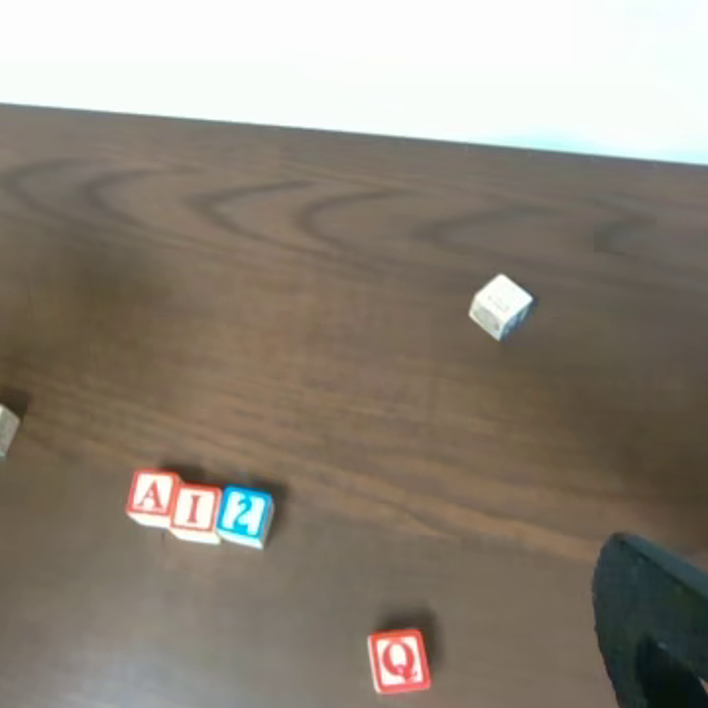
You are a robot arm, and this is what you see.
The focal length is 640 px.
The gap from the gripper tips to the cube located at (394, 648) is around 31 centimetres.
